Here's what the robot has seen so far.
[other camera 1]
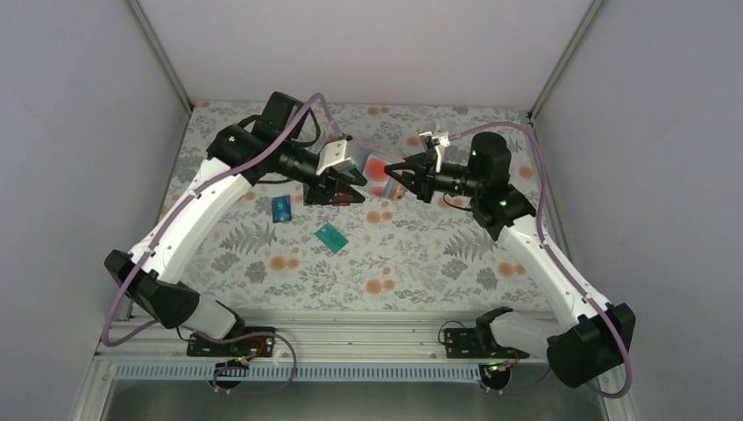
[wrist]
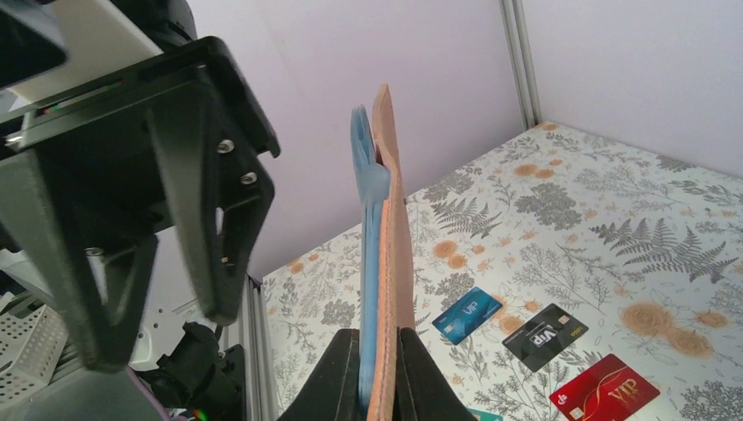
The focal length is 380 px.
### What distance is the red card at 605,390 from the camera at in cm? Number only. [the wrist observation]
37.4

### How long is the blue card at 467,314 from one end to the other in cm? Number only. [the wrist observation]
8.6

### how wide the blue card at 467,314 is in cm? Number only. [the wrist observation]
4.7

